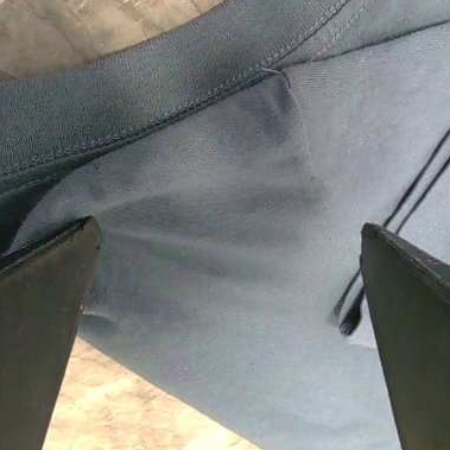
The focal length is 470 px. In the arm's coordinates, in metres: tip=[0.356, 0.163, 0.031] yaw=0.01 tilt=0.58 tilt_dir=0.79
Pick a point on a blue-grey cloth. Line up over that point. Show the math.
Blue-grey cloth: at (416, 77)
Spot straight below the gripper: (206, 204)
Gap right in the image: about 0.087 m
Gap up in the image: about 0.035 m
Image right, in the arm's axes = (cos(yaw), sin(yaw)) = (cos(0.01), sin(0.01)) = (1.000, 0.010)
Image up, in the arm's axes = (-sin(yaw), cos(yaw)) = (-0.010, 1.000)
Move = gap right * image right + gap up * image up = 0.087 * (1.000, 0.010) + 0.035 * (-0.010, 1.000) = (0.087, 0.036) m
New position = tip + move = (0.356, 0.163) + (0.087, 0.036) = (0.443, 0.199) m
Distance to move = sqrt(0.087^2 + 0.036^2) = 0.094 m
Lined up before moving (within 0.02 m)? 0.094 >= 0.02, so no
